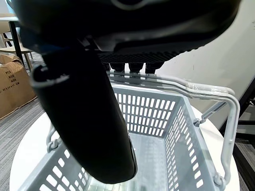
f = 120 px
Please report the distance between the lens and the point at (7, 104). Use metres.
1.201
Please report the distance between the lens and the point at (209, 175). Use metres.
0.175
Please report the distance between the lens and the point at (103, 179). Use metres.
0.108
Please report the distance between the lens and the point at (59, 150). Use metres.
0.201
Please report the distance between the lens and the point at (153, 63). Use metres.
0.093
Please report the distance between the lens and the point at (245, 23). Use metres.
0.574
